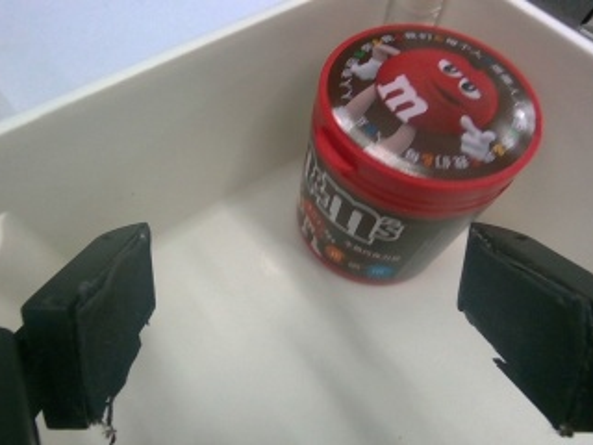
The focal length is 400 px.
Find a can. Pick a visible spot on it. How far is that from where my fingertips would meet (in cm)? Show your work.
Where the fingertips would meet: at (303, 245), depth ~ 11.2 cm
Can: at (427, 123), depth ~ 10.8 cm
Ahead = object depth - fingertip depth = 10.8 - 11.2 = -0.4 cm
Right of the fingertips ~ 3.3 cm
Down from the fingertips ~ -3.3 cm
Total distance = sqrt(ahead**2 + right**2 + down**2) = sqrt((-0.4)**2 + 3.3**2 + (-3.3)**2) = 4.7 cm
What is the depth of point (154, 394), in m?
0.14
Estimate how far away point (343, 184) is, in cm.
11.9
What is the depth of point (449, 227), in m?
0.12
